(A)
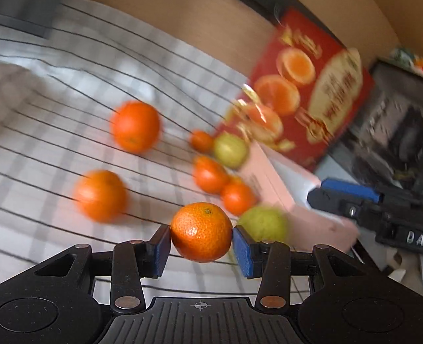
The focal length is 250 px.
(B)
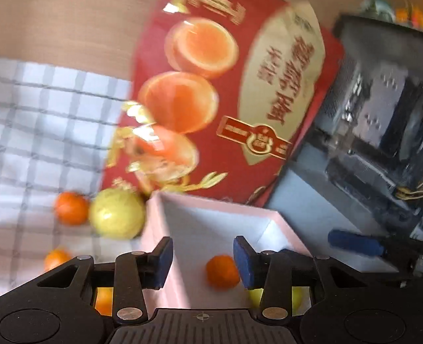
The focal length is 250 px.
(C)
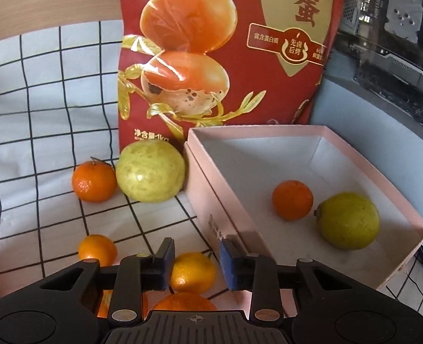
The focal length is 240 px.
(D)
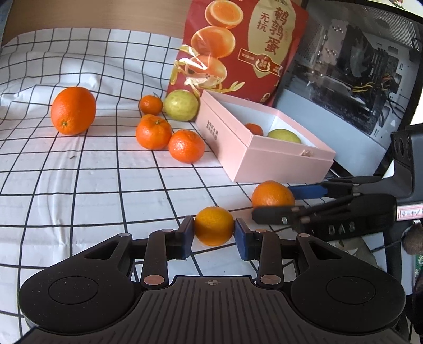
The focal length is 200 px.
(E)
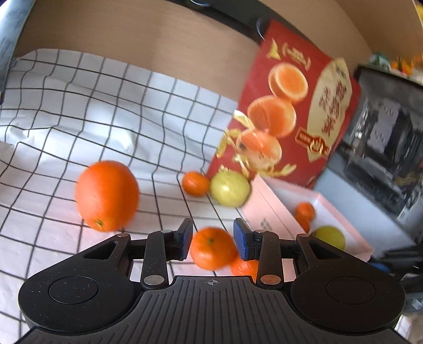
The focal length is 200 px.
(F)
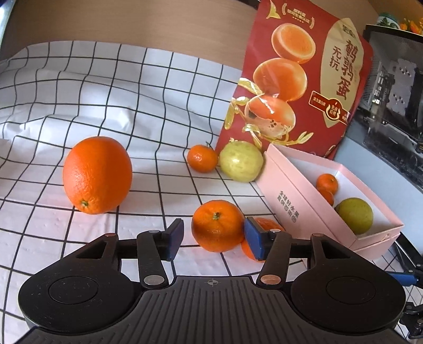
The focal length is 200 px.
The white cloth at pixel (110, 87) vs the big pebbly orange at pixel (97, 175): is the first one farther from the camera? yes
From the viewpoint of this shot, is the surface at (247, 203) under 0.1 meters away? no
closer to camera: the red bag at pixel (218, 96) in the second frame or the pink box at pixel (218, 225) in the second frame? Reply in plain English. The red bag is nearer the lens.
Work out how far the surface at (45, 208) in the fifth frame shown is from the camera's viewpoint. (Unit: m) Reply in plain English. I'd say 0.160 meters.
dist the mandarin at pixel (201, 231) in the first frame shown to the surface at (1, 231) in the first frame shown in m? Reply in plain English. Best guess: 0.155 meters.
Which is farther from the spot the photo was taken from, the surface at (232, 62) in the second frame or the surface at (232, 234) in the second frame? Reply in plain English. The farther one is the surface at (232, 234) in the second frame.
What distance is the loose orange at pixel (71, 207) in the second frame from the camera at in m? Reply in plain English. It's 0.251 meters away.
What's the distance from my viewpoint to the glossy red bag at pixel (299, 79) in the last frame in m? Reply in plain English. Somewhere near 0.273 meters.
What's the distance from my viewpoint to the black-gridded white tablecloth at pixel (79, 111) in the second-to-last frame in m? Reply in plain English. It's about 0.246 meters away.
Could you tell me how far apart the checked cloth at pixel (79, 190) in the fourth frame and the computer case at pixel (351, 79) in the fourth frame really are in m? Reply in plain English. Looks like 0.536 meters.
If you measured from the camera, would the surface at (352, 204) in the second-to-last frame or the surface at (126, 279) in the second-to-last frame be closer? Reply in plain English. The surface at (126, 279) in the second-to-last frame.
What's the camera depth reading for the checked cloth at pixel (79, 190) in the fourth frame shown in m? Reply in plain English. 0.161 meters.
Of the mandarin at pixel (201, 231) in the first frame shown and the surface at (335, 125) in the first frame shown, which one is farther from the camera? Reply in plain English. The surface at (335, 125) in the first frame shown.
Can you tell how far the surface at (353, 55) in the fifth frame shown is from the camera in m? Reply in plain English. Depth: 0.394 meters.
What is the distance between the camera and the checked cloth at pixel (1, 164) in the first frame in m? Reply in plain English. The camera is 0.176 meters from the checked cloth at pixel (1, 164) in the first frame.
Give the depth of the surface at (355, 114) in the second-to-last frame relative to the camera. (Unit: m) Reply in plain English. 0.404 meters.
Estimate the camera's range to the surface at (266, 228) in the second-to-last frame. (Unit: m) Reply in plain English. Estimated at 0.275 meters.
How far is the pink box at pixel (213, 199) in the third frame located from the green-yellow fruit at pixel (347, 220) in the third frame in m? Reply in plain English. Around 0.128 meters.
